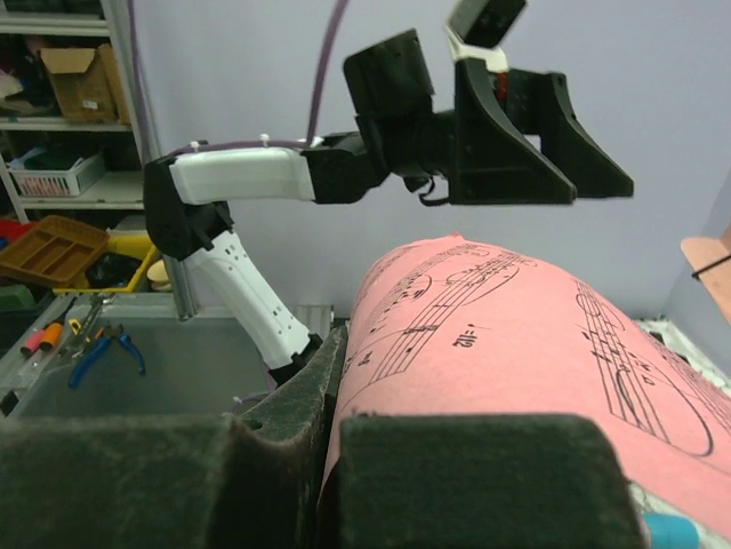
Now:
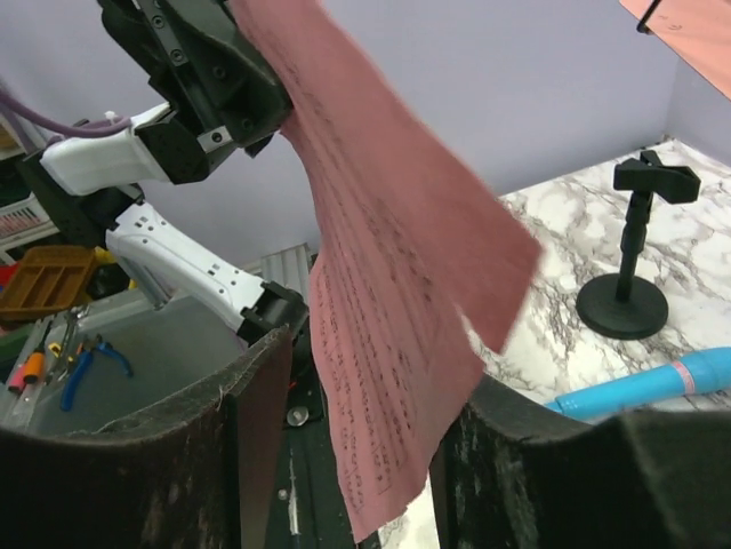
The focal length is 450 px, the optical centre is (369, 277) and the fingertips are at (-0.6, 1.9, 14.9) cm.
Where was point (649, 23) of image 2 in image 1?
[701, 276]
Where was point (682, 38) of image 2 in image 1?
[719, 294]
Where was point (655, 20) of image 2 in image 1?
[706, 275]
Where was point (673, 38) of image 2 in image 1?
[713, 291]
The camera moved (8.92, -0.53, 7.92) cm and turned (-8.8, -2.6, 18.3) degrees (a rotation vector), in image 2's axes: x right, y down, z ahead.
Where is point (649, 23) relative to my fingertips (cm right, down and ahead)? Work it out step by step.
Same point in image 1: (701, 276)
Lens distortion: small
With the camera's turn undone = (701, 276) rotated by (8.8, 2.6, -18.3) degrees = (715, 91)
Disparity in y = 91 - 23 = 68 px
Pixels from centre = 91 - 277 = -186 px
Depth = (focal length × move down - pixels from centre × move ahead) / disparity = (450 × (-0.53) - (-186) × 7.92) / 68 = (-238.5 - (-1473.12)) / 68 = 1234.62 / 68 = 18.2 cm
Right of the camera ≈ 11.6 cm
Down from the camera ≈ -10.5 cm
Offset = (right, down, depth) - fingertips = (11.6, -10.5, 18.2) - (-0.6, 1.9, 14.9) = (12.2, -12.4, 3.3) cm
Between the fingers? no
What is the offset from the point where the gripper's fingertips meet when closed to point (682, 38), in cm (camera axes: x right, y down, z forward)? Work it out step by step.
Same point in image 1: (719, 294)
Lens distortion: small
With the camera's turn undone = (719, 294) rotated by (8.8, 2.6, -18.3) degrees = (738, 103)
Disparity in y = 103 - 38 = 65 px
Pixels from centre = 103 - 277 = -174 px
Depth = (focal length × move down - pixels from centre × move ahead) / disparity = (450 × (-0.53) - (-174) × 7.92) / 65 = (-238.5 - (-1378.08)) / 65 = 1139.58 / 65 = 17.5 cm
Right of the camera ≈ 12.4 cm
Down from the camera ≈ -9.5 cm
Offset = (right, down, depth) - fingertips = (12.4, -9.5, 17.5) - (-0.6, 1.9, 14.9) = (13.0, -11.4, 2.6) cm
Between the fingers? no
